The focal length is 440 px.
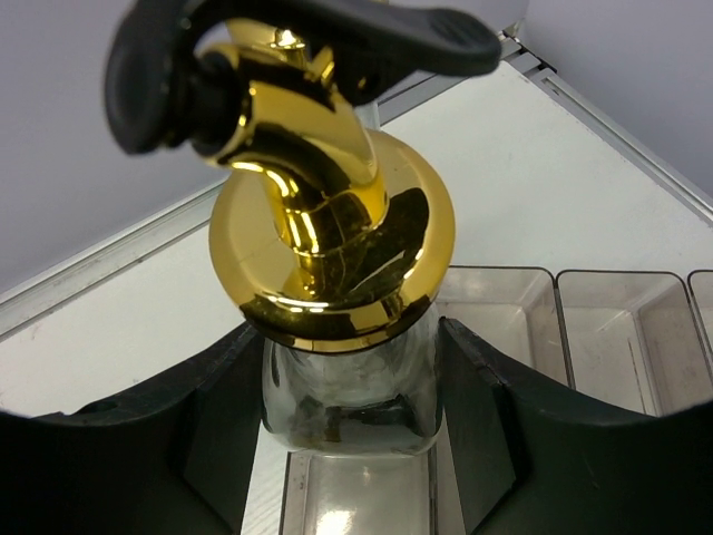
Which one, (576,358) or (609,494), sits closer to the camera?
(609,494)

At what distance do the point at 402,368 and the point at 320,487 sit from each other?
19.6cm

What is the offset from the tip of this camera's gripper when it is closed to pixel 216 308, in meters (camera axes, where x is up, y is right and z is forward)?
(-0.012, -0.106, 0.194)

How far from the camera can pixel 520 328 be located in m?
0.318

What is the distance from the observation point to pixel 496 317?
323mm

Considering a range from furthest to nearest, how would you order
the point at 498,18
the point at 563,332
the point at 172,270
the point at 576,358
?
1. the point at 498,18
2. the point at 172,270
3. the point at 576,358
4. the point at 563,332

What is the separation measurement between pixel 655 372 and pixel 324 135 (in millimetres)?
318

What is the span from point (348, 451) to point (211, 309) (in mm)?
237

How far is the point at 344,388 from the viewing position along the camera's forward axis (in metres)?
0.123

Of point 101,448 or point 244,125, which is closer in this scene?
point 101,448

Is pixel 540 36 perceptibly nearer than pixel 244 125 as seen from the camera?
No

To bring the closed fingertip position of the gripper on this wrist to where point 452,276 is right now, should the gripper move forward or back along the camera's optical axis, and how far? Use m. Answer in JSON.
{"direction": "forward", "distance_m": 0.138}

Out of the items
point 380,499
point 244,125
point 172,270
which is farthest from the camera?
point 172,270

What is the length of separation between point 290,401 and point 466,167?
1.022 feet

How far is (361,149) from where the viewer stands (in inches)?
3.49

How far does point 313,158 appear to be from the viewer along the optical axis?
8.0 centimetres

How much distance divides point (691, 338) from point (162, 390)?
0.295m

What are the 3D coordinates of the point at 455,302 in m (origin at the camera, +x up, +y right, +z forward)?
(-0.027, 0.077, 0.329)

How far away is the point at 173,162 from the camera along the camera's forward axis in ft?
1.170

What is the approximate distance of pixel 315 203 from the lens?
0.090m

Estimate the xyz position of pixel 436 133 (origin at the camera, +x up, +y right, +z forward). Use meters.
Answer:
(0.122, 0.077, 0.403)

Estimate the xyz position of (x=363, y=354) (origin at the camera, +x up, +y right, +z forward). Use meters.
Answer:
(-0.023, 0.003, 0.114)

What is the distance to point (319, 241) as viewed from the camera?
3.79 inches

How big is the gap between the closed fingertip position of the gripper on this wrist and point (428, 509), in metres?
0.187

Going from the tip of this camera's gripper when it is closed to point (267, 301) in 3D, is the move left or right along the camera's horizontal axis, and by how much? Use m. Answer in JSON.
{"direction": "left", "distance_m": 0.019}

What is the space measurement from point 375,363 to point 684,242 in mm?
338

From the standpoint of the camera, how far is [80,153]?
0.303 metres
